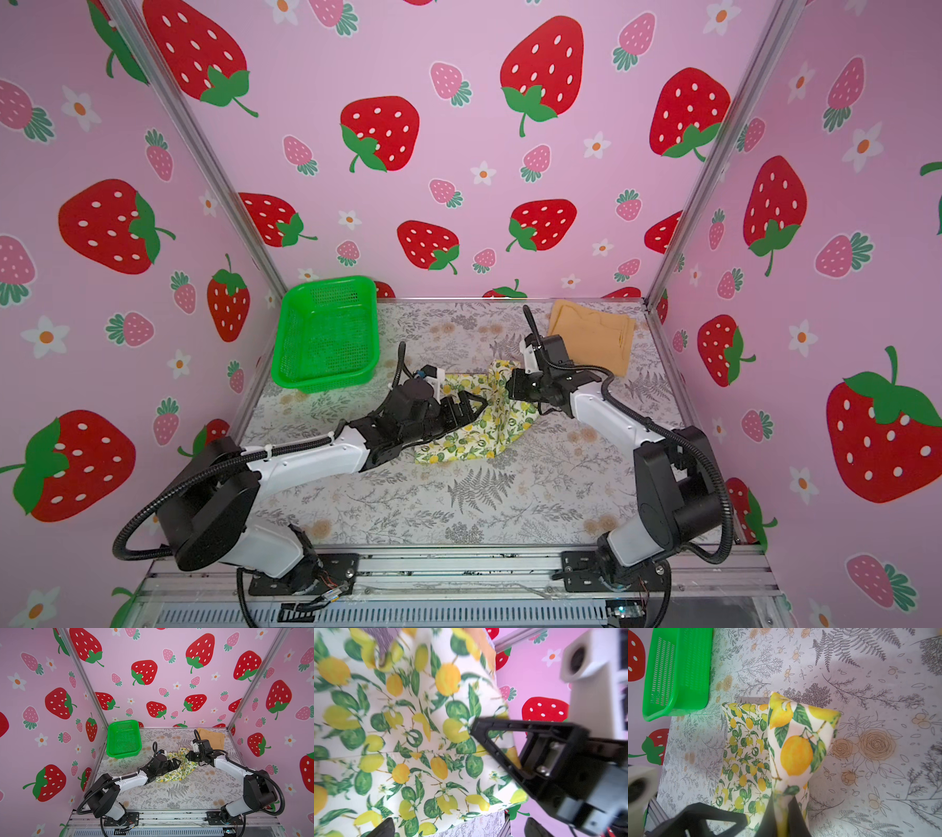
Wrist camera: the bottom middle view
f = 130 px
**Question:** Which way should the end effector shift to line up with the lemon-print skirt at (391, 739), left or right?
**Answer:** Left, no doubt.

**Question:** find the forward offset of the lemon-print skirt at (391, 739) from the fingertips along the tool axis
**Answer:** That'd be 8.9 cm.

